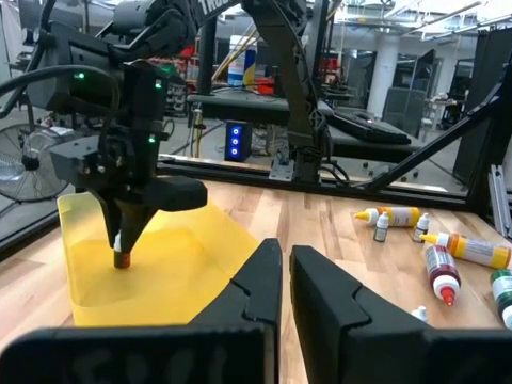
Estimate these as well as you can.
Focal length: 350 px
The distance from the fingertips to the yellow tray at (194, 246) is 419 millimeters.
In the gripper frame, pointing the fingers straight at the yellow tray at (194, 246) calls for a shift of 105 millimeters left and 191 millimeters down.
